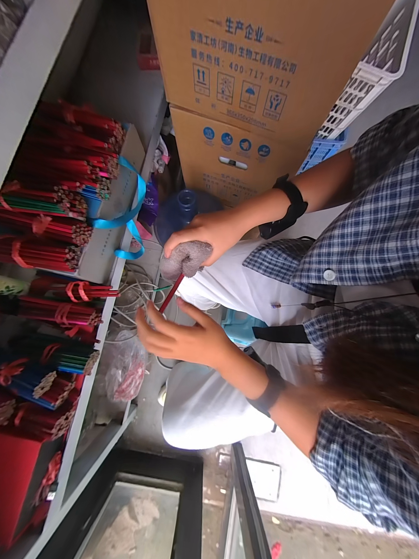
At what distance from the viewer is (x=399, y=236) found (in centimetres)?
15.7

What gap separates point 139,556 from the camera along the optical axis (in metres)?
0.812

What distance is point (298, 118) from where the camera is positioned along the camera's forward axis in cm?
36.6

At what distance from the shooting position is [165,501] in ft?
2.808

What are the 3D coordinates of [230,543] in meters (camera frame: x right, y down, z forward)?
(0.073, 0.921, 0.636)

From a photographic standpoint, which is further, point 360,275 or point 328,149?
point 328,149

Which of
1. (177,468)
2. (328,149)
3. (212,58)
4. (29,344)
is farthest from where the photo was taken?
(328,149)

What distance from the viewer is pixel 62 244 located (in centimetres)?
34.3

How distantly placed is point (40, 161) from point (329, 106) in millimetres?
551

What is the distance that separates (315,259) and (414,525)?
246 mm

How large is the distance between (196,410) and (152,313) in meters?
0.286

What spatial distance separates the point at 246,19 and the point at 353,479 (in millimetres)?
626

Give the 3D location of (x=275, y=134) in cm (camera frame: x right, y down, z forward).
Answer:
(14.6, -32.1, 40.3)

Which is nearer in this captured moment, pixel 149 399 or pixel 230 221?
pixel 230 221

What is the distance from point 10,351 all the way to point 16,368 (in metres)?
0.063

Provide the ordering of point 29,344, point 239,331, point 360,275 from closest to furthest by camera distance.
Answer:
1. point 360,275
2. point 29,344
3. point 239,331

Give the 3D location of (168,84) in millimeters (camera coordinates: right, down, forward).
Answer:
(-90, -426, 397)

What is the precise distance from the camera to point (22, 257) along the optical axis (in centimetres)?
33.5

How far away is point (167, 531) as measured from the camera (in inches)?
33.20

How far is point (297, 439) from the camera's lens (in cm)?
25.6

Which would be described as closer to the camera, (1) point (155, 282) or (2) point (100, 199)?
(2) point (100, 199)

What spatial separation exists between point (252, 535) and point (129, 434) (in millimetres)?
588

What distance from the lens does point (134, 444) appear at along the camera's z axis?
0.829 meters
